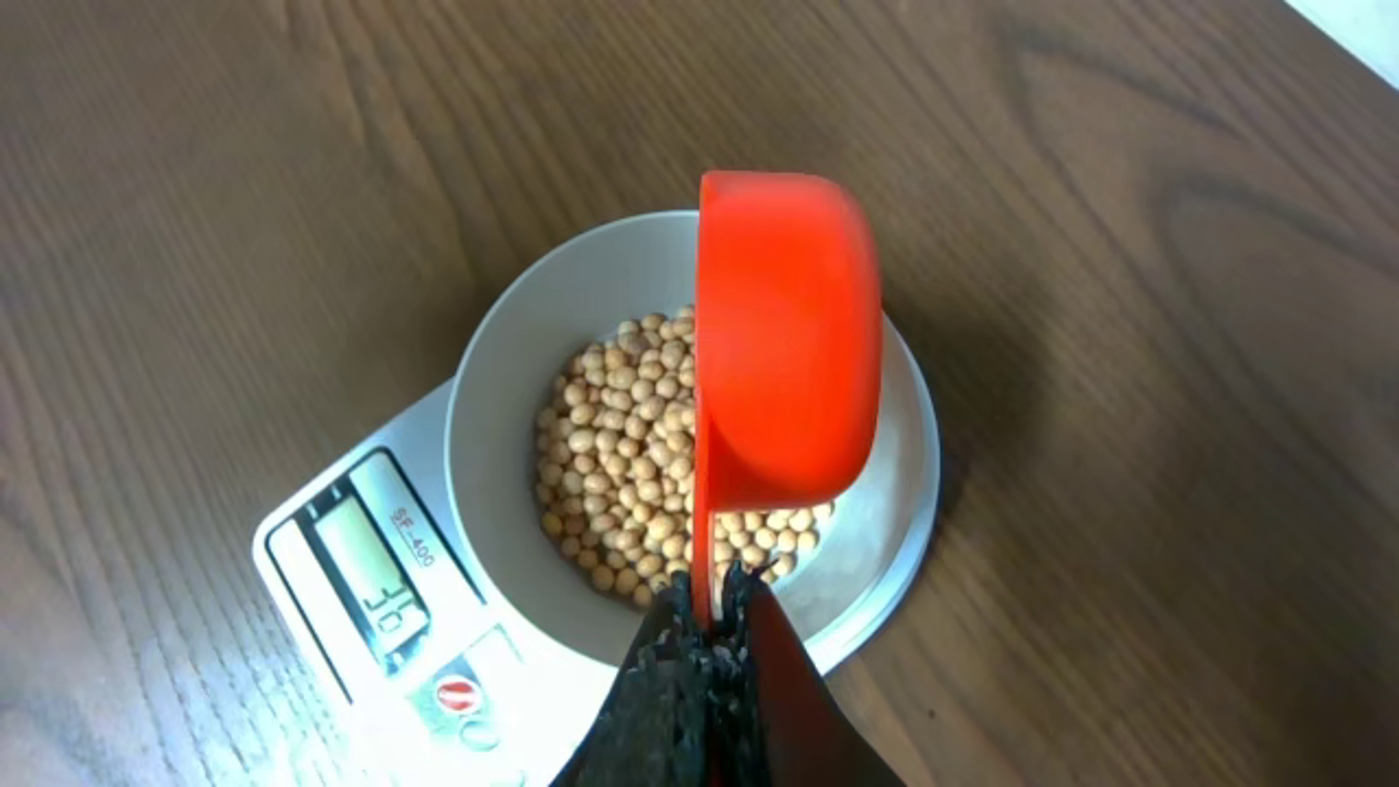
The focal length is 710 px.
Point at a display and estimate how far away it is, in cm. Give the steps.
Position in the image: (377, 582)
Opposite edges: (336, 506), (404, 641)
Span in the image = sqrt((404 - 336)^2 + (641 - 506)^2) = 151 px
Physical span: about 5.2 cm
Distance from the camera = focal length * physical span / span in the image = 710 * 5.2 / 151 = 24.5 cm
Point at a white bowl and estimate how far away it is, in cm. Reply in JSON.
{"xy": [615, 276], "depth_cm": 20.7}
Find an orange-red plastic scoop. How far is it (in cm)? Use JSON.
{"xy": [783, 265], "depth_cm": 10.3}
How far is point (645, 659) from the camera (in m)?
0.08
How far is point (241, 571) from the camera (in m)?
0.26
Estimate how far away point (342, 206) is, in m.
0.29
